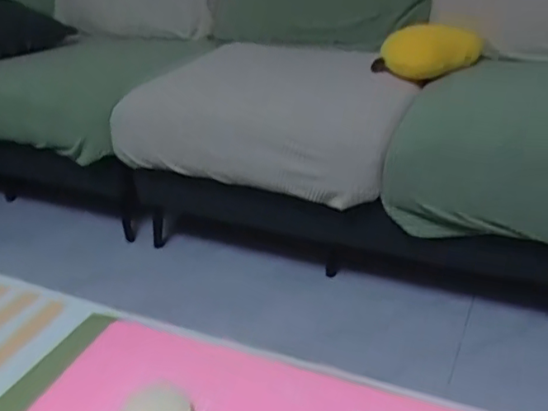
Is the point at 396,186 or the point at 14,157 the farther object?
the point at 14,157

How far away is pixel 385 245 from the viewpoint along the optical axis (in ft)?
4.039

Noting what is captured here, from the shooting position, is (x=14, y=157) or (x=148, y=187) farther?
(x=14, y=157)

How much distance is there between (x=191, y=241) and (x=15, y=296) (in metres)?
0.854

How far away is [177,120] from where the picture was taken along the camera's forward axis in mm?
1198

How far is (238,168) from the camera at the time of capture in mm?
1215

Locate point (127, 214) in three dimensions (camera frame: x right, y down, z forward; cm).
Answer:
(-39.6, 2.6, 156.5)

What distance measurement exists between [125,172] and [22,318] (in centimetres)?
75.5

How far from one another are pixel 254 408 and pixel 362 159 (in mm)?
689

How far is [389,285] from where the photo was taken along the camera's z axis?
4.566 feet

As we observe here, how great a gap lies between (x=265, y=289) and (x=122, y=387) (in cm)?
92.0

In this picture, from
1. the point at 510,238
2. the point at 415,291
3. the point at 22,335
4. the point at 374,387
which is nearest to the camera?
the point at 374,387

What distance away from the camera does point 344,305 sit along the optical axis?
1.447 meters

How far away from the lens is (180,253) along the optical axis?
61.78 inches

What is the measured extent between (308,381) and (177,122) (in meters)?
0.760

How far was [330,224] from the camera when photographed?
4.086 ft

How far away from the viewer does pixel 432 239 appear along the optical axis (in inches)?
46.97

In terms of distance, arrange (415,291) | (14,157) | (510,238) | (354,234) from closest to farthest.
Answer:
(510,238) → (354,234) → (415,291) → (14,157)

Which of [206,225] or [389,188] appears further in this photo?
[206,225]

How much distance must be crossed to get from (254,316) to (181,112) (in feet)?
1.960

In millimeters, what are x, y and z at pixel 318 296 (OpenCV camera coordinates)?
(111, 229, 1452)

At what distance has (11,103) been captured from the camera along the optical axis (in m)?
1.531

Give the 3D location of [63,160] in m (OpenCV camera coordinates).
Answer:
(-0.538, -0.115, 1.484)
